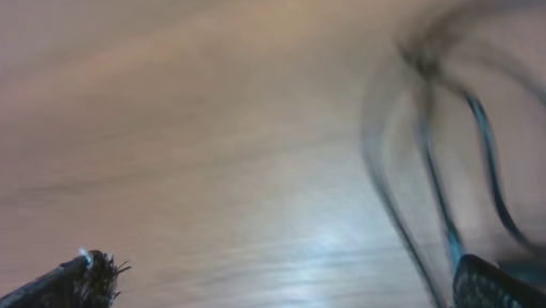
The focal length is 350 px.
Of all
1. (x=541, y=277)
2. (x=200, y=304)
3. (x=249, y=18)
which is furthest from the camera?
(x=249, y=18)

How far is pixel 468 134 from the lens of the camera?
9.21 inches

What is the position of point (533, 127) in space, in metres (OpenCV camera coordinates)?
(0.174, -0.018, 0.221)

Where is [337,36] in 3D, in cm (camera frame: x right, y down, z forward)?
(5.7, -10.2, 29.6)

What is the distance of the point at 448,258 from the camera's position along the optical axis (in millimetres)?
217

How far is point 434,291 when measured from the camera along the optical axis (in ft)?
0.705

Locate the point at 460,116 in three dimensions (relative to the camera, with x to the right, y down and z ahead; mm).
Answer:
(134, -27, 240)

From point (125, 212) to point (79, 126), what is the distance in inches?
4.89

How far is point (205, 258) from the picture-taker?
0.910ft

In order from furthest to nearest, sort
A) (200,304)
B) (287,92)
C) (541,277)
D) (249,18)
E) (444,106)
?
(249,18) → (287,92) → (200,304) → (444,106) → (541,277)

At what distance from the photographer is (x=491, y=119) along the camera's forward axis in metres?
0.232

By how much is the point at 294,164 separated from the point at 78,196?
222 millimetres

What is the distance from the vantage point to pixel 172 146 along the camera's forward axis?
32.3cm

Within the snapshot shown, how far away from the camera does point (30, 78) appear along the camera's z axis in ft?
1.427

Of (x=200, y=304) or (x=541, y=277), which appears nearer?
(x=541, y=277)

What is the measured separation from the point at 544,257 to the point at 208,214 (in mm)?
233

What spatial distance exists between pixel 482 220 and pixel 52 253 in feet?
1.202

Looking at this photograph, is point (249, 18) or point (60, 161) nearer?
point (249, 18)

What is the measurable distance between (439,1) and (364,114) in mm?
113

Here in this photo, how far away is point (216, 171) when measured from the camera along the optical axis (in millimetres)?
298

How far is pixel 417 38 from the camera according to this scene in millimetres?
268

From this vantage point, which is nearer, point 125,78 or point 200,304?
point 200,304
